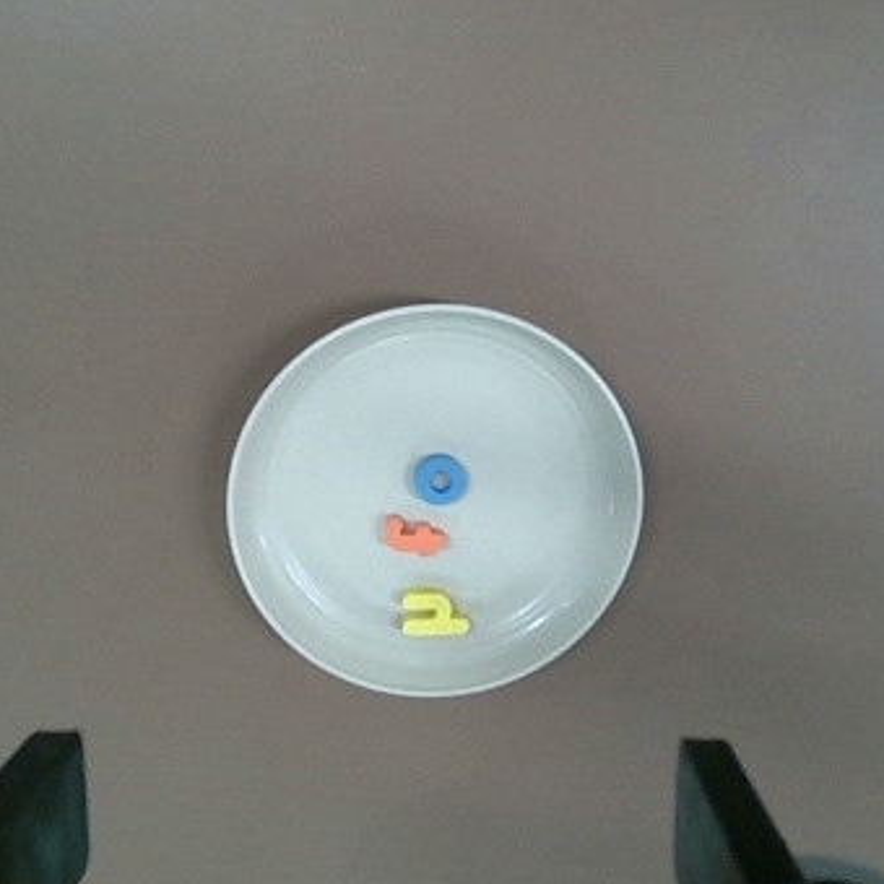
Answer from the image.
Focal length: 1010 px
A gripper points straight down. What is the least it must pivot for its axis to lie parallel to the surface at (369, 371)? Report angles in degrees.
79 deg

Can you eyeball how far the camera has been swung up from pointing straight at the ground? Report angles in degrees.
16 deg

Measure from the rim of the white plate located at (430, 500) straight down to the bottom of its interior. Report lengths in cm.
1.8 centimeters

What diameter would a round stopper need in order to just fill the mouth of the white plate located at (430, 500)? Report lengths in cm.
18.8 centimeters

